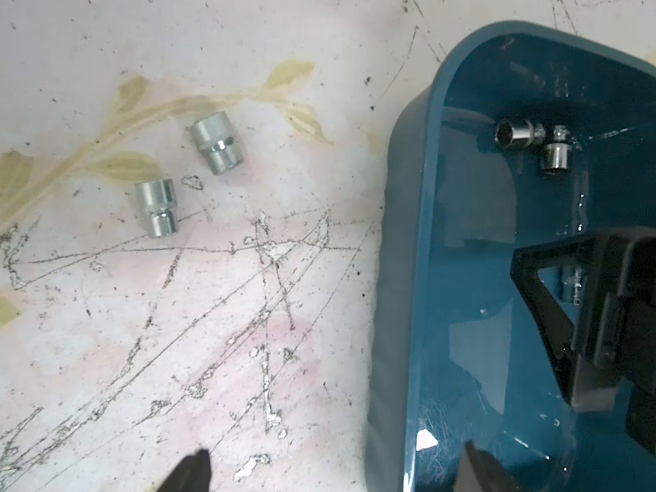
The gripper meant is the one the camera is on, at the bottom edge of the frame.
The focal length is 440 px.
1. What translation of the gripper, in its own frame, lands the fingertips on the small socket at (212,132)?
Left 54 millimeters, up 38 millimeters, forward 128 millimeters
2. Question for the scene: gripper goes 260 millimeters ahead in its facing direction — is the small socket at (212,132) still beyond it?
No
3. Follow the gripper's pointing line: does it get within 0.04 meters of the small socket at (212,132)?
No
